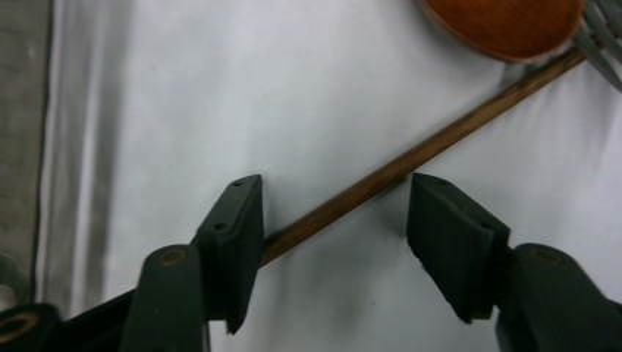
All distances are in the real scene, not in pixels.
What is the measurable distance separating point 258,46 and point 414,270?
0.297 ft

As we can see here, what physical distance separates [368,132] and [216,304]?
67mm

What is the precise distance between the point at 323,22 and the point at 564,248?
0.361 feet

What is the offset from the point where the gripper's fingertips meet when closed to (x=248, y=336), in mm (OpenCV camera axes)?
(-32, 50, 0)

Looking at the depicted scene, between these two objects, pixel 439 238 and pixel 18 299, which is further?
pixel 18 299

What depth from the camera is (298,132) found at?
0.339 ft

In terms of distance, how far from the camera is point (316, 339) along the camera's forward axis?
11.4 cm

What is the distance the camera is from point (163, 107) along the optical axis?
103 mm

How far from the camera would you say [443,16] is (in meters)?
0.09

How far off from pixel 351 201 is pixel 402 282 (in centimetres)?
3.4

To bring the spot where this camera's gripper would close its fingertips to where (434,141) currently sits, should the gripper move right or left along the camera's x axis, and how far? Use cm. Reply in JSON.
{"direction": "right", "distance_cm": 3.0}

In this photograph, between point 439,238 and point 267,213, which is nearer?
point 439,238

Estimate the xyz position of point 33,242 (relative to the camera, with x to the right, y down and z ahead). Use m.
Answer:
(-0.093, 0.022, 0.105)

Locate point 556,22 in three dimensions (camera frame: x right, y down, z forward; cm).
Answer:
(6.3, -3.9, 8.1)

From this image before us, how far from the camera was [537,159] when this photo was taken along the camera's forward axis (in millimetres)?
103

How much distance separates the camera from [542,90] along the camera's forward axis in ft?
0.33

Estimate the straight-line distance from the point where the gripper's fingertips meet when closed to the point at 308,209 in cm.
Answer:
1.3

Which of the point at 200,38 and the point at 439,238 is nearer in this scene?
the point at 439,238

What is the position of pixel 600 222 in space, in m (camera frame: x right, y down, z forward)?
(0.097, 0.015, 0.106)

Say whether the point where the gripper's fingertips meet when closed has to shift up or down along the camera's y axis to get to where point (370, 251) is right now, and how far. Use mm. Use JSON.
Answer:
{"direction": "down", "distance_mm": 18}

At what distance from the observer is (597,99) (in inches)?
3.96

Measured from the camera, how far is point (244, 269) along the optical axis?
0.237 feet

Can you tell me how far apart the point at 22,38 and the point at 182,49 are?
4.2 cm

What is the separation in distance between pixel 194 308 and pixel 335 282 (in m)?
0.07

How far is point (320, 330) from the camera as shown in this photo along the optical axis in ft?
0.37
